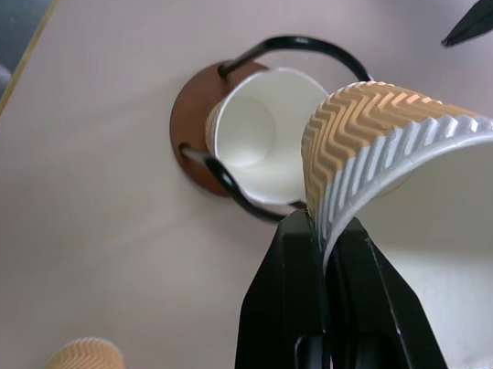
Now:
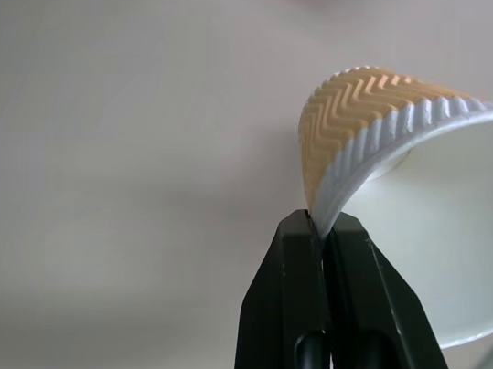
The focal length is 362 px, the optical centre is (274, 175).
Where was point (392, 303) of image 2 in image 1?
on the gripper
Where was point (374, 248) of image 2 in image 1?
on the gripper
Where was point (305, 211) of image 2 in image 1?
on the gripper
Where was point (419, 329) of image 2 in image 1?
on the gripper
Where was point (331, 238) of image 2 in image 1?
on the gripper
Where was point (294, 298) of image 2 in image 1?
on the gripper
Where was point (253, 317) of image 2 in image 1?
on the gripper
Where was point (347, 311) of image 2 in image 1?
on the gripper
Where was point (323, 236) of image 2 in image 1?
on the gripper
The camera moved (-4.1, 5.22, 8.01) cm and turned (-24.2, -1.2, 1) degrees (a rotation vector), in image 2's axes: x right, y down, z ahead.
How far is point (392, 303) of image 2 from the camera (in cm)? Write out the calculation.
Same point in image 1: it moves with the camera, so can't triangulate
Depth ~ 6.5 cm
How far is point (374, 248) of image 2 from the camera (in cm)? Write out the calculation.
Same point in image 1: it moves with the camera, so can't triangulate
Depth ~ 7.4 cm
